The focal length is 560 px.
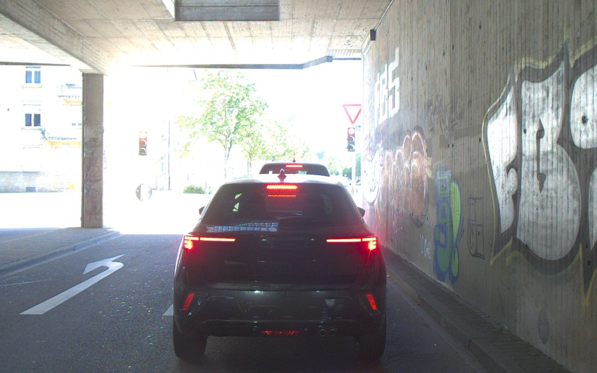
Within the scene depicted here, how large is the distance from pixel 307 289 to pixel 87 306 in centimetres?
358

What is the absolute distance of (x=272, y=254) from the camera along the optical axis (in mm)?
4254

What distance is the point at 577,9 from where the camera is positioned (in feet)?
14.0

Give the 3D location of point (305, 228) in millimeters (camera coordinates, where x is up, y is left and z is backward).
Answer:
(-310, -58, -4331)

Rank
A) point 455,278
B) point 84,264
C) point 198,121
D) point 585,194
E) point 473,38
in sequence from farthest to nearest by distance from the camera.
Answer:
point 198,121, point 84,264, point 455,278, point 473,38, point 585,194

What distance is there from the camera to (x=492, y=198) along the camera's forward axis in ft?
19.8

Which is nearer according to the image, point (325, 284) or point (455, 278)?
point (325, 284)

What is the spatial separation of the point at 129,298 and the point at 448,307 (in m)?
3.93

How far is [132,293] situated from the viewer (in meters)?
7.35

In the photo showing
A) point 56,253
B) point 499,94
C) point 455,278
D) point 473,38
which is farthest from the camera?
point 56,253

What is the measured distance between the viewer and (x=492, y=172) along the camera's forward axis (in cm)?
603

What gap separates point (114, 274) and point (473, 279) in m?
5.35

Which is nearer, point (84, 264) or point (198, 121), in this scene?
point (84, 264)

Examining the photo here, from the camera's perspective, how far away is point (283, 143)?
7664 centimetres

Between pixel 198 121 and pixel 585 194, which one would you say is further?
pixel 198 121

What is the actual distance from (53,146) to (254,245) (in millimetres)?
47531

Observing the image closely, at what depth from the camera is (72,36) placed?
13.0 meters

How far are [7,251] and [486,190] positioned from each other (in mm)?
8761

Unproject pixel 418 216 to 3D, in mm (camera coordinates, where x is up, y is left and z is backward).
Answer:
(-472, -1987, -9335)

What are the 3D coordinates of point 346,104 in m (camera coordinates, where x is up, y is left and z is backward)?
(2.74, -1.67, -19.65)

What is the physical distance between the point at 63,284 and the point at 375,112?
8.31m

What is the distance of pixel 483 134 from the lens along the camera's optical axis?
6.30 m

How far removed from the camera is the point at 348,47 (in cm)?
1536
